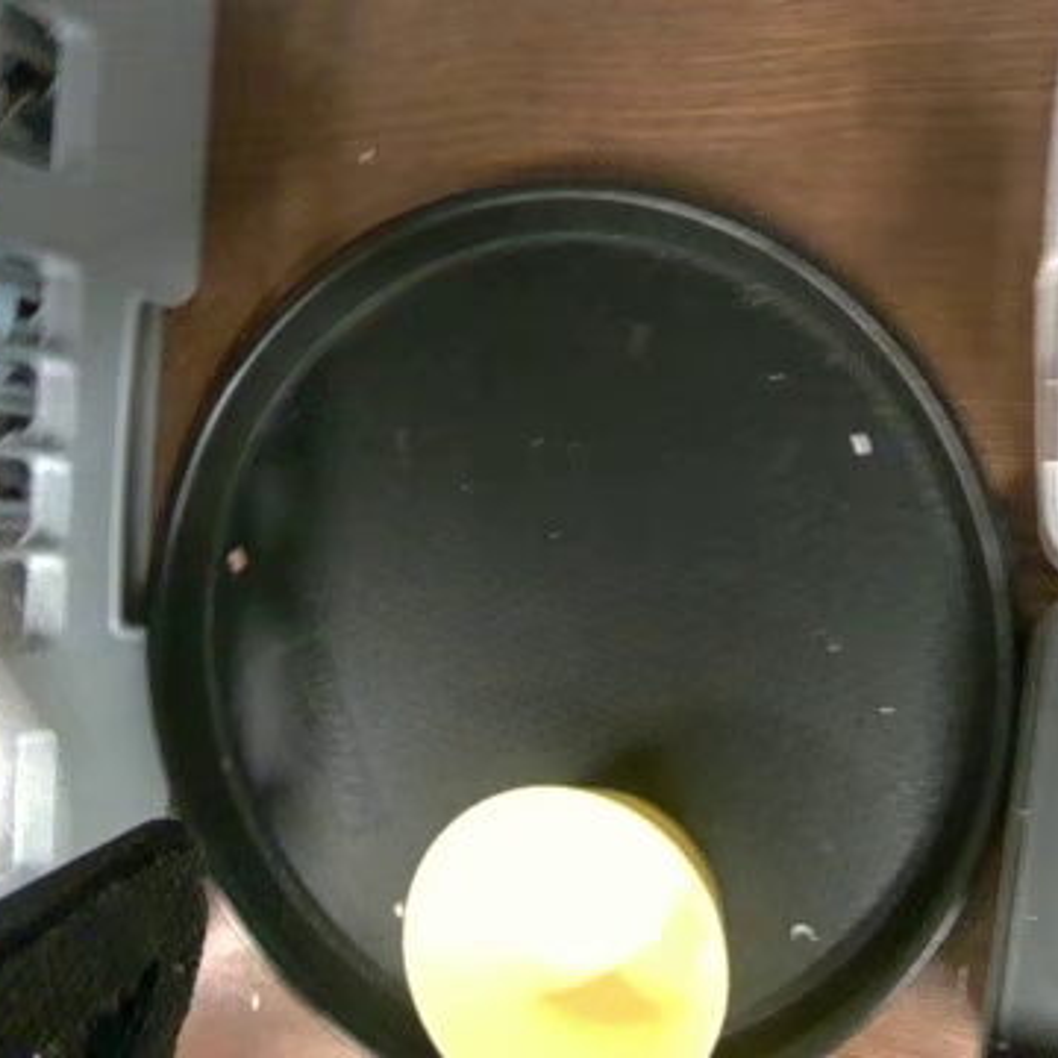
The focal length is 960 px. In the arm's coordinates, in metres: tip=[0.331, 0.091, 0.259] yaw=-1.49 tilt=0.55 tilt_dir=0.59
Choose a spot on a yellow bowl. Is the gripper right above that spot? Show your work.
Yellow bowl: at (559, 938)
Where the gripper would land: (862, 651)
Error right in the picture ≈ -0.117 m
Error up in the picture ≈ -0.117 m
Picture right, in the arm's axes = (cos(yaw), sin(yaw)) = (cos(-1.49), sin(-1.49)) = (0.081, -0.997)
Picture up, in the arm's axes = (-sin(yaw), cos(yaw)) = (0.997, 0.081)
Move = error right × picture right + error up × picture up = -0.117 × (0.081, -0.997) + (-0.117) × (0.997, 0.081) = (-0.126, 0.107) m
Target = tip + move = (0.331, 0.091) + (-0.126, 0.107) = (0.205, 0.198) m
Length of the move = √((-0.126)² + 0.107²) = 0.165 m
Lined up (within 0.02 m)? 0.165 ≥ 0.02, so no
